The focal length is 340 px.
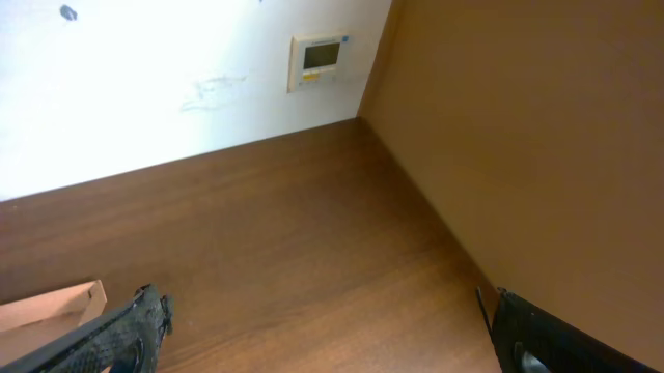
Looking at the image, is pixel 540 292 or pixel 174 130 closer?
pixel 540 292

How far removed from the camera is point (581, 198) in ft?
1.626

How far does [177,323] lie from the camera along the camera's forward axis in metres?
0.549

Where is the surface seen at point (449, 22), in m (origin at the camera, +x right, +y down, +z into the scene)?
(0.221, -0.300, 0.613)

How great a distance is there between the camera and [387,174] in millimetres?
829

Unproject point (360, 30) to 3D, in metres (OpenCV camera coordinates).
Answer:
(0.067, -0.330, 0.714)

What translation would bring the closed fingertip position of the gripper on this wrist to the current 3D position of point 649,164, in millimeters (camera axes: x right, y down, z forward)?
(399, -62, 320)

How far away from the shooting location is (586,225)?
499 mm

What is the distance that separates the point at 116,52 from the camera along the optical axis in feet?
1.722

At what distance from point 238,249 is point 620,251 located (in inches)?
24.10

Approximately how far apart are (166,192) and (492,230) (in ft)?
2.172

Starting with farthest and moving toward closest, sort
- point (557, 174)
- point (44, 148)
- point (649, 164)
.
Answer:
point (44, 148) > point (557, 174) > point (649, 164)

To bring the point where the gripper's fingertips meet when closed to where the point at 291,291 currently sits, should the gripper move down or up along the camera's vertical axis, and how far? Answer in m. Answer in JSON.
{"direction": "down", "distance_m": 0.158}

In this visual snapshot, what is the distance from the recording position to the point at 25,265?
0.565 meters

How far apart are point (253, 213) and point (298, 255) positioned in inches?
5.11

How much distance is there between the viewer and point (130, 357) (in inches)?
3.18

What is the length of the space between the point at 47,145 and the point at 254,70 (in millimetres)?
390

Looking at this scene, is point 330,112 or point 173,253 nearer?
point 173,253

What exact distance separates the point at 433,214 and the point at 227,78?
1.742 ft

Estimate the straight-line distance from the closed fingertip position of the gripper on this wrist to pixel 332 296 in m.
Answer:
0.552

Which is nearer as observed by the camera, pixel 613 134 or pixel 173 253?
pixel 613 134

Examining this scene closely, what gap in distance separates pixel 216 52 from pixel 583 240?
0.680 m

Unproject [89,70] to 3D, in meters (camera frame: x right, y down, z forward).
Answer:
(-0.377, -0.181, 0.526)

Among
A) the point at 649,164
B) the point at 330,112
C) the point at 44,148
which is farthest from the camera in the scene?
the point at 330,112

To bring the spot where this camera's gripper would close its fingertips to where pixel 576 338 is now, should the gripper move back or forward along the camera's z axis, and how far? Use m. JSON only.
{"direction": "back", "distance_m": 0.028}

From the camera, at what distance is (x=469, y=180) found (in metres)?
0.675

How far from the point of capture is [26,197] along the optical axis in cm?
63.9
